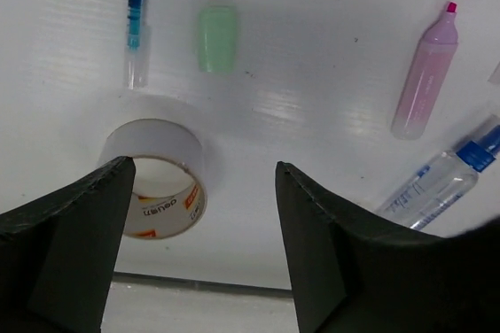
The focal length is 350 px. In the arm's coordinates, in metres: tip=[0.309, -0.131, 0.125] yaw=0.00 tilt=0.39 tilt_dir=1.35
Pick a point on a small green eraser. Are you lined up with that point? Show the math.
Small green eraser: at (217, 20)
Spot straight below the gripper: (194, 74)
Offset right in the image ≈ 0.015 m
Offset up in the image ≈ 0.040 m
Image right, in the arm's axes = (cos(yaw), sin(yaw)) = (cos(0.00), sin(0.00)) = (1.000, 0.000)
Image up, in the arm's axes = (-sin(yaw), cos(yaw)) = (0.000, 1.000)
Move = offset right × image right + offset up × image up = 0.015 × (1.000, 0.000) + 0.040 × (0.000, 1.000) = (0.015, 0.040) m
New position = tip + move = (0.309, -0.131) + (0.015, 0.040) = (0.324, -0.091) m
Distance to move = √(0.015² + 0.040²) = 0.043 m
Lined up (within 0.02 m)? 0.043 ≥ 0.02, so no
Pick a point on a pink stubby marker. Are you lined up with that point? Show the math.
Pink stubby marker: at (440, 41)
Spot straight below the gripper: (194, 74)
Offset right in the image ≈ 0.165 m
Offset up in the image ≈ 0.026 m
Image right, in the arm's axes = (cos(yaw), sin(yaw)) = (cos(0.00), sin(0.00)) = (1.000, 0.000)
Image up, in the arm's axes = (-sin(yaw), cos(yaw)) = (0.000, 1.000)
Move = offset right × image right + offset up × image up = 0.165 × (1.000, 0.000) + 0.026 × (0.000, 1.000) = (0.165, 0.026) m
New position = tip + move = (0.309, -0.131) + (0.165, 0.026) = (0.474, -0.105) m
Distance to move = √(0.165² + 0.026²) = 0.167 m
Lined up (within 0.02 m)? 0.167 ≥ 0.02, so no
